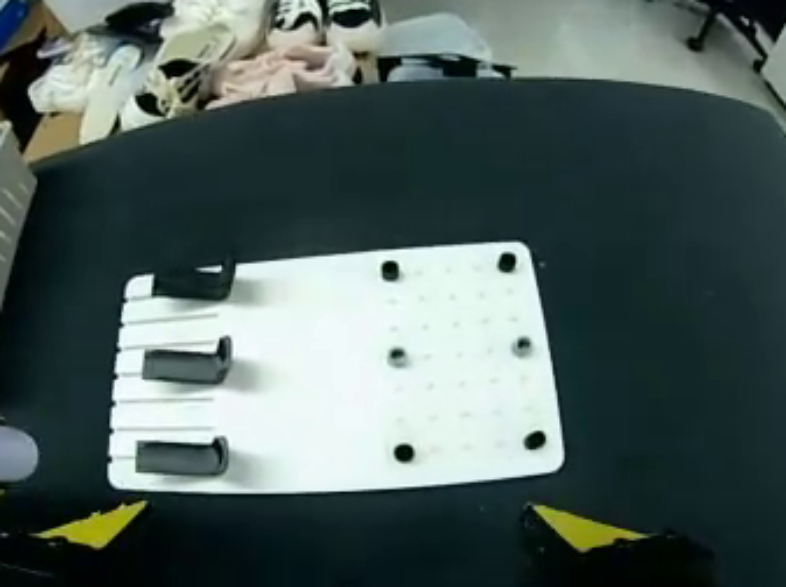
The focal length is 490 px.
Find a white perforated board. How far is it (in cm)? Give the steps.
Pixel: (313, 408)
Opposite edges: (320, 258), (339, 490)
Size in pixels = sqrt((339 - 320)^2 + (490 - 258)^2) = 233 px
True size: about 15.7 cm
Distance from the camera = focal length * true size / size in pixels = 490 * 15.7 / 233 = 33.0 cm
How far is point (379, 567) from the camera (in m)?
0.272
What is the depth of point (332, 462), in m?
0.292
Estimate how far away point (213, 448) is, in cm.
28.0
